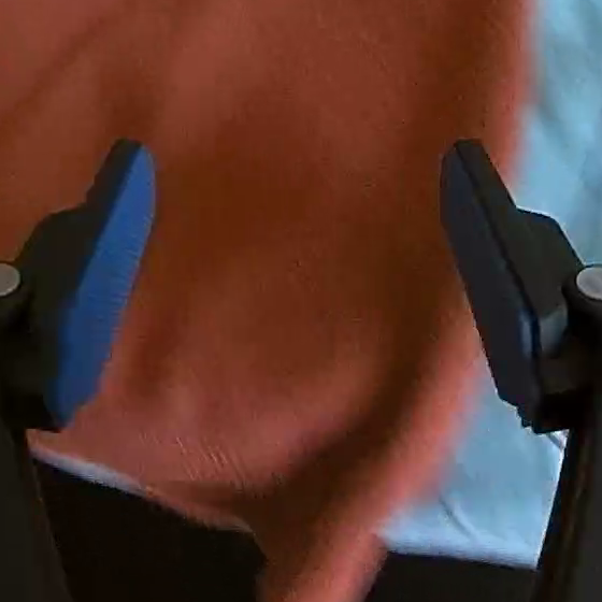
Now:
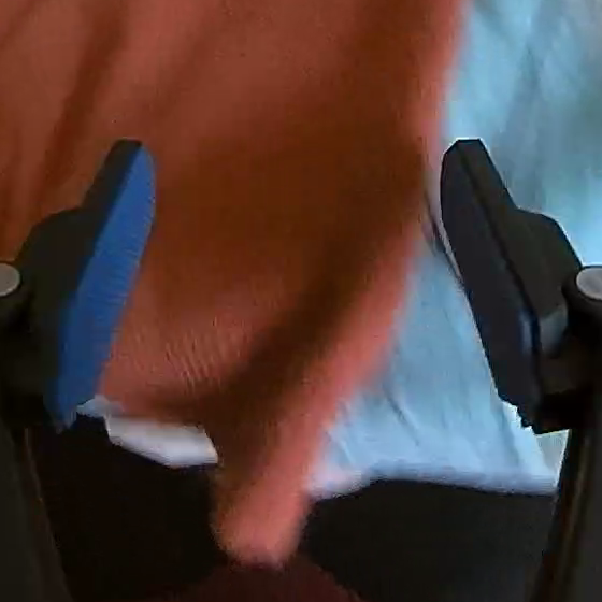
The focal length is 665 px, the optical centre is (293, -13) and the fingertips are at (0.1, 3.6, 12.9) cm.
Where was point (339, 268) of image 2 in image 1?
[393, 376]
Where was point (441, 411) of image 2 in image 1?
[495, 513]
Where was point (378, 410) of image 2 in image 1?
[430, 513]
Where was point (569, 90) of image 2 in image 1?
out of view
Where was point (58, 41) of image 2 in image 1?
[77, 112]
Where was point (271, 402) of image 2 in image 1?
[322, 509]
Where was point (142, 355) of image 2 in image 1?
[181, 440]
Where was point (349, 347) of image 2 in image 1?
[405, 457]
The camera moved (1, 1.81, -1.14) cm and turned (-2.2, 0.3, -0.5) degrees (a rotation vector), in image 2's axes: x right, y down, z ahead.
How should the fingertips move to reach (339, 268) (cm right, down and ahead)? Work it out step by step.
In image 1: (393, 376)
Lens distortion: too large to triangulate
Depth by eye ≈ 13.5 cm
Right of the camera ≈ 1.0 cm
Down from the camera ≈ 6.1 cm
From the fingertips = (right, down, depth) − fingertips = (1.0, 6.1, 13.5) − (0.1, 3.6, 12.9) = (0.9, 2.5, 0.6) cm
Would the fingertips close on that exact spot? no
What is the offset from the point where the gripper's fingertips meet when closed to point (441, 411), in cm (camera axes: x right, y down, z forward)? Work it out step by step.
In image 1: (495, 513)
Lens distortion: too large to triangulate
Depth by eye ≈ 11.8 cm
Right of the camera ≈ 3.1 cm
Down from the camera ≈ 9.0 cm
From the fingertips = (right, down, depth) − fingertips = (3.1, 9.0, 11.8) − (0.1, 3.6, 12.9) = (3.0, 5.4, -1.1) cm
Would the fingertips close on that exact spot? no
